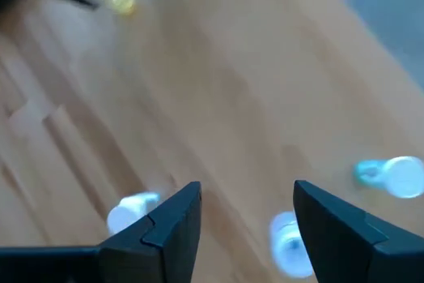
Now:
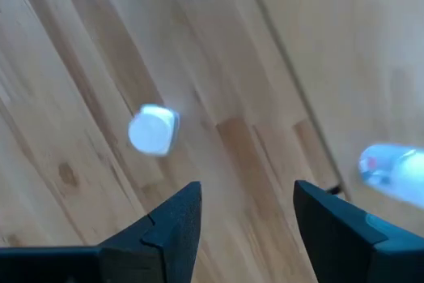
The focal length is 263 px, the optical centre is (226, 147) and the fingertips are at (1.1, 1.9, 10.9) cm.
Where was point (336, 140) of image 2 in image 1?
[246, 213]
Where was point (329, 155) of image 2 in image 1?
[245, 226]
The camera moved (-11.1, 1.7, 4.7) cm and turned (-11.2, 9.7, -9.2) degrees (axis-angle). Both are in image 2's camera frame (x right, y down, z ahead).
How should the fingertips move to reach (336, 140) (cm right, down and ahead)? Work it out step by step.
Same point in image 1: (246, 213)
Lens distortion: small
With the camera's turn undone = (246, 213) rotated by (11.2, -9.7, 9.2) degrees = (195, 159)
Disparity in x = 195 − 336 = -141 px
Pixels from centre = 195 − 226 = -31 px
Depth = (focal length × move right − pixels from centre × move ahead) / disparity = (263 × (-11.1) − (-31) × 4.7) / (-141) = (-2919.3 − (-145.7)) / (-141) = -2773.6 / (-141) = 19.7 cm
Right of the camera = (x − centre x) × depth / focal length = (336 − 226) × 19.7 / 263 = 8.2 cm
Down from the camera = (y − centre y) × depth / focal length = (140 − 147) × 19.7 / 263 = -0.5 cm
From the fingertips = (right, down, depth) − fingertips = (8.2, -0.5, 19.7) − (1.1, 1.9, 10.9) = (7.1, -2.4, 8.8) cm
Is that point where the fingertips would close? no
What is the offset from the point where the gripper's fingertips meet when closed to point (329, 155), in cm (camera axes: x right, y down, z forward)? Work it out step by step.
Same point in image 1: (245, 226)
Lens distortion: small
With the camera's turn undone = (245, 226) rotated by (11.2, -9.7, 9.2) degrees = (192, 171)
Disparity in x = 192 − 329 = -137 px
Pixels from centre = 192 − 226 = -34 px
Depth = (focal length × move right − pixels from centre × move ahead) / disparity = (263 × (-11.1) − (-34) × 4.7) / (-137) = (-2919.3 − (-159.8)) / (-137) = -2759.5 / (-137) = 20.1 cm
Right of the camera = (x − centre x) × depth / focal length = (329 − 226) × 20.1 / 263 = 7.9 cm
Down from the camera = (y − centre y) × depth / focal length = (155 − 147) × 20.1 / 263 = 0.6 cm
From the fingertips = (right, down, depth) − fingertips = (7.9, 0.6, 20.1) − (1.1, 1.9, 10.9) = (6.8, -1.3, 9.2) cm
Is that point where the fingertips would close? no
